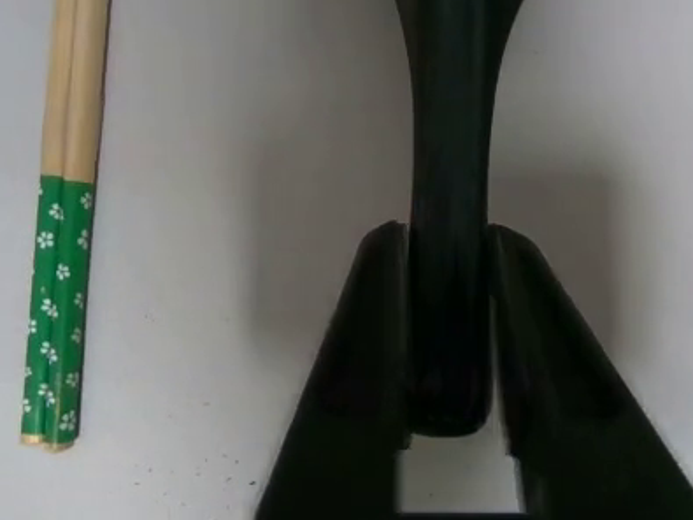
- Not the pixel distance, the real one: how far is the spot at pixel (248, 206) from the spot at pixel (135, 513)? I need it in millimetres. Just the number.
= 104
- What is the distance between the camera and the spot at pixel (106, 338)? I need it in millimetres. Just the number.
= 186
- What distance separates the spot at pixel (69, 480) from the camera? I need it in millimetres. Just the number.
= 191
